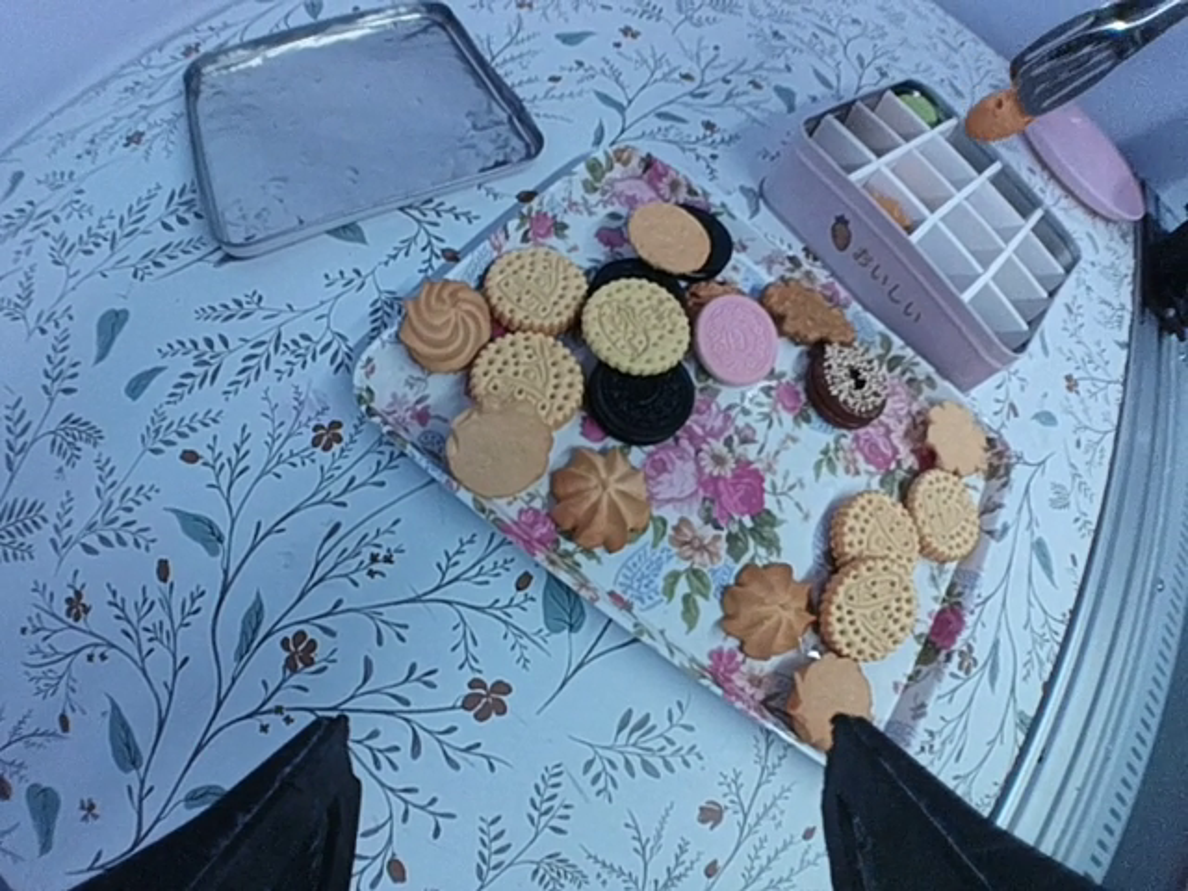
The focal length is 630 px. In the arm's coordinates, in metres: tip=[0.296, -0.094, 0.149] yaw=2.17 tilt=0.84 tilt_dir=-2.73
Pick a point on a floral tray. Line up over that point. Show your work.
Floral tray: at (748, 483)
Where the gripper would land: (516, 709)
Offset right in the picture ≈ 0.101 m
Offset up in the picture ≈ 0.097 m
Picture right, in the arm's axes = (cos(yaw), sin(yaw)) = (cos(2.17), sin(2.17)) = (-0.564, 0.826)
Picture up, in the arm's axes = (-sin(yaw), cos(yaw)) = (-0.826, -0.564)
Move = offset right × picture right + offset up × picture up = 0.101 × (-0.564, 0.826) + 0.097 × (-0.826, -0.564) = (-0.137, 0.029) m
Target = tip + move = (0.296, -0.094) + (-0.137, 0.029) = (0.159, -0.065) m
Length of the move = √((-0.137)² + 0.029²) = 0.140 m
Lined up before the move (within 0.02 m)? 0.140 ≥ 0.02, so no
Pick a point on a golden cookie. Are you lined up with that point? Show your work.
Golden cookie: at (522, 366)
Where the gripper would land: (516, 709)
Offset right in the picture ≈ -0.003 m
Offset up in the picture ≈ 0.139 m
Picture right, in the arm's axes = (cos(yaw), sin(yaw)) = (cos(2.17), sin(2.17)) = (-0.564, 0.826)
Picture up, in the arm's axes = (-sin(yaw), cos(yaw)) = (-0.826, -0.564)
Move = offset right × picture right + offset up × picture up = -0.003 × (-0.564, 0.826) + 0.139 × (-0.826, -0.564) = (-0.113, -0.081) m
Target = tip + move = (0.296, -0.094) + (-0.113, -0.081) = (0.183, -0.175) m
Length of the move = √((-0.113)² + (-0.081)²) = 0.139 m
Lined up (within 0.02 m)? 0.139 ≥ 0.02, so no
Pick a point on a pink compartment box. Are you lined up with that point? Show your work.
Pink compartment box: at (962, 277)
Where the gripper would land: (516, 709)
Offset right in the picture ≈ 0.236 m
Offset up in the picture ≈ 0.211 m
Picture right, in the arm's axes = (cos(yaw), sin(yaw)) = (cos(2.17), sin(2.17)) = (-0.564, 0.826)
Picture up, in the arm's axes = (-sin(yaw), cos(yaw)) = (-0.826, -0.564)
Move = offset right × picture right + offset up × picture up = 0.236 × (-0.564, 0.826) + 0.211 × (-0.826, -0.564) = (-0.307, 0.076) m
Target = tip + move = (0.296, -0.094) + (-0.307, 0.076) = (-0.011, -0.018) m
Length of the move = √((-0.307)² + 0.076²) = 0.316 m
Lined up (within 0.02 m)? 0.316 ≥ 0.02, so no
